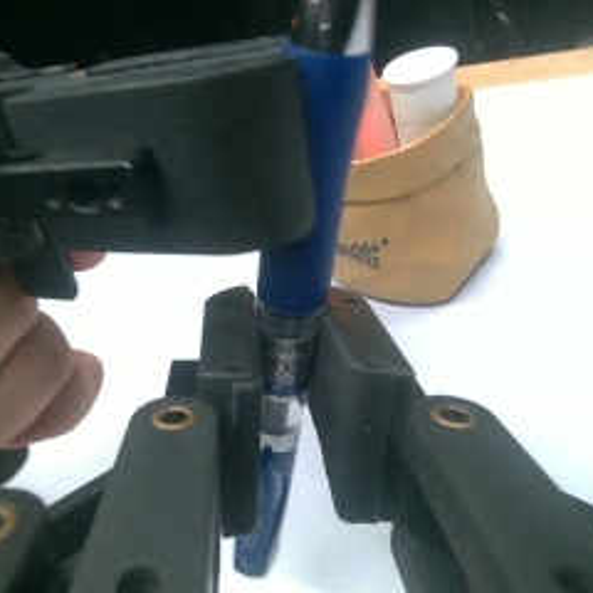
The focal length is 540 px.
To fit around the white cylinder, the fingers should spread 2.4cm.
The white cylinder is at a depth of 19.3cm.
